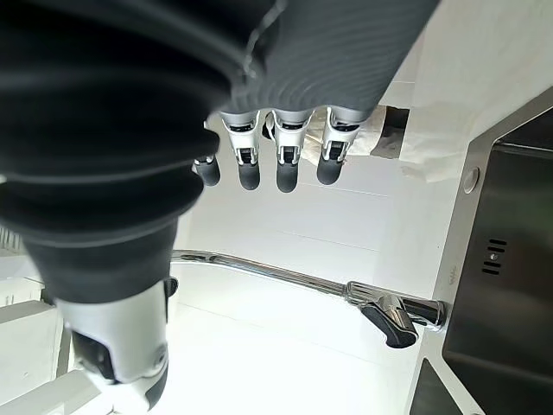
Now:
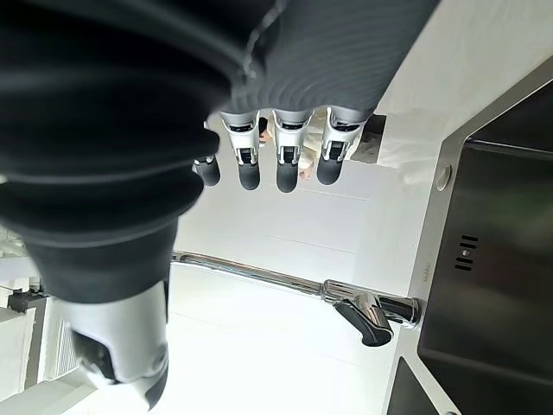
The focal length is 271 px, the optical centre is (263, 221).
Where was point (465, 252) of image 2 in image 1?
[493, 256]
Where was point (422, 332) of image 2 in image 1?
[448, 335]
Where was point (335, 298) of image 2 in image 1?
[360, 300]
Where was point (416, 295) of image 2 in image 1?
[442, 298]
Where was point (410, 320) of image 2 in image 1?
[435, 322]
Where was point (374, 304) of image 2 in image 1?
[398, 307]
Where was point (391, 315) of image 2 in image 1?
[416, 317]
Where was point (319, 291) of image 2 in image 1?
[342, 293]
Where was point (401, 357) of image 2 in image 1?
[425, 359]
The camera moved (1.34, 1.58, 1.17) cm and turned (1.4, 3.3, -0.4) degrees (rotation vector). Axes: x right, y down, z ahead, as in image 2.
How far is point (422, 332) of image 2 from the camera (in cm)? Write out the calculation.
In image 1: (448, 335)
Lens distortion: small
Corrected for the turn = (448, 335) rotated by (-1.4, -3.3, 0.4) degrees = (427, 340)
Shift in y = 340 - 332 = 8 px, too small to triangulate
Estimated depth ≈ 38.9 cm
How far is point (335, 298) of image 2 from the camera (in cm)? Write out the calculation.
In image 1: (360, 300)
Lens distortion: small
Corrected for the turn = (360, 300) rotated by (-1.4, -3.3, 0.4) degrees = (343, 306)
Shift in x = 343 - 335 = 8 px, too small to triangulate
Estimated depth ≈ 45.6 cm
